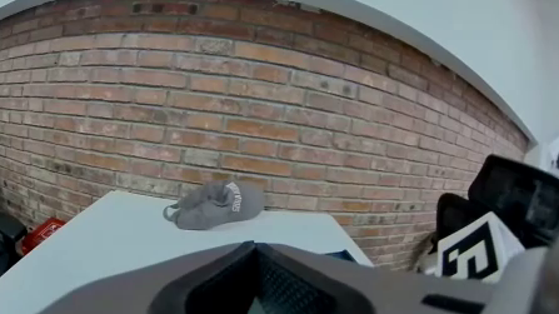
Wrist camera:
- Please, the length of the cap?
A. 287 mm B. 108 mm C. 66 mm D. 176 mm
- A. 287 mm
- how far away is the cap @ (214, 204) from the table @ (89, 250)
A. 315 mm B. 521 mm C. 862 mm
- A. 315 mm
